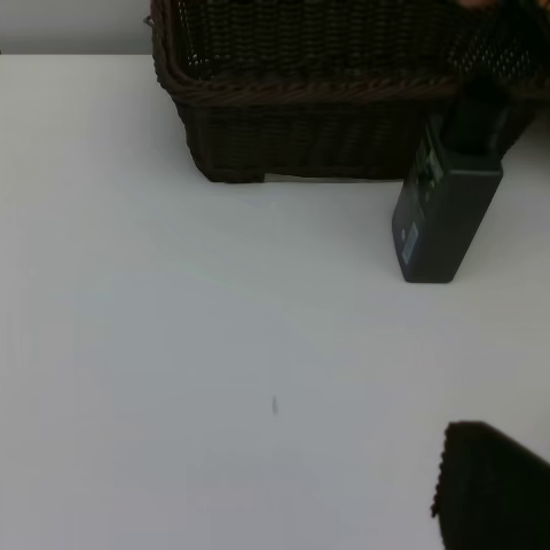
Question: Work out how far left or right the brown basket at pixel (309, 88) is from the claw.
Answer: For the brown basket at pixel (309, 88): 8 cm to the right.

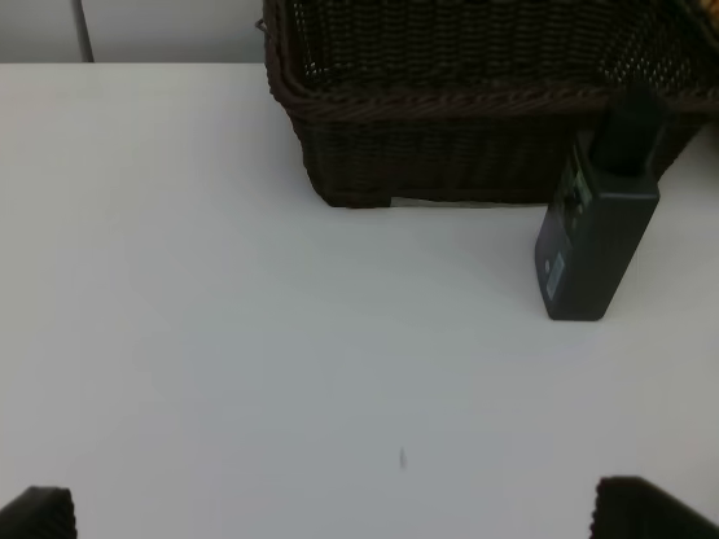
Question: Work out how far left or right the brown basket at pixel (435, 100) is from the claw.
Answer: For the brown basket at pixel (435, 100): 7 cm to the right.

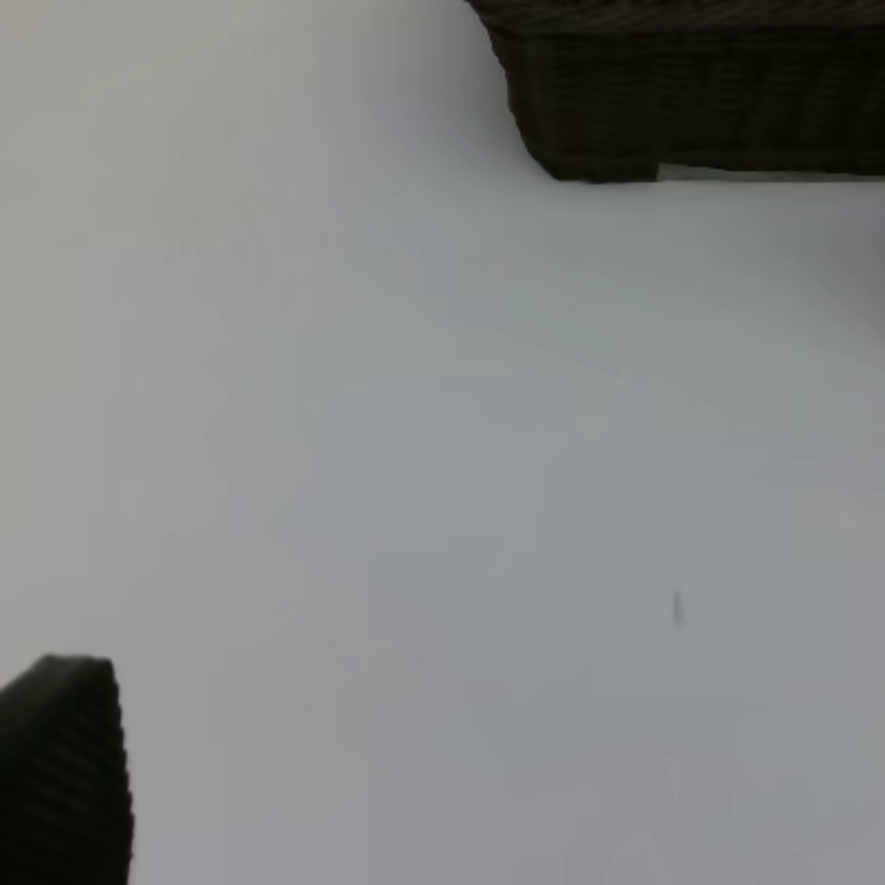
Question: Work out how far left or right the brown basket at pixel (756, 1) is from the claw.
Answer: For the brown basket at pixel (756, 1): 8 cm to the right.

